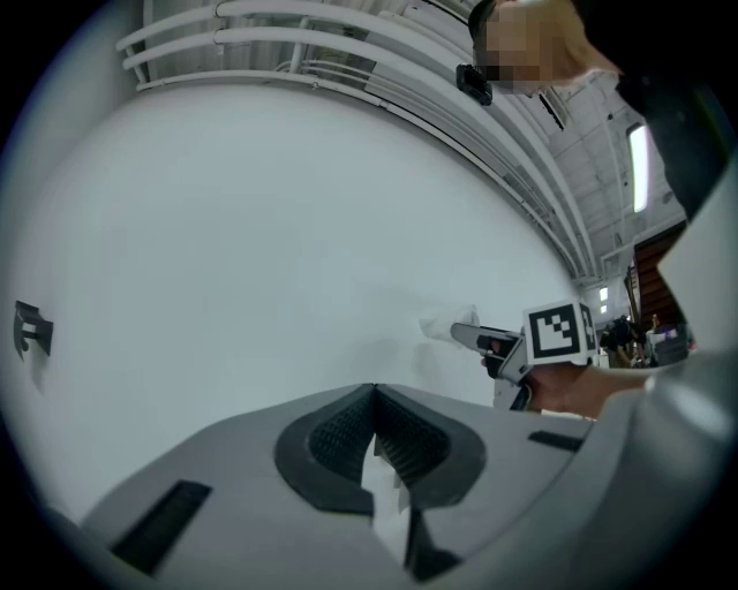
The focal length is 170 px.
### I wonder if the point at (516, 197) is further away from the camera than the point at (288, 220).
Yes

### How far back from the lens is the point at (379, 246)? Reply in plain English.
The point at (379, 246) sits about 42.9 centimetres away.

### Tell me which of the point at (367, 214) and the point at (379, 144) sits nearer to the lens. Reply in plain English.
The point at (367, 214), I think.

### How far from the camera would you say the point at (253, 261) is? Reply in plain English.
Roughly 30.6 centimetres from the viewpoint.

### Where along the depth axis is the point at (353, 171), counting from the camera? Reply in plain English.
Estimated at 48.1 centimetres.

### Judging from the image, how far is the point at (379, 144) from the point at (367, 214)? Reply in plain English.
Somewhere around 44.2 centimetres.

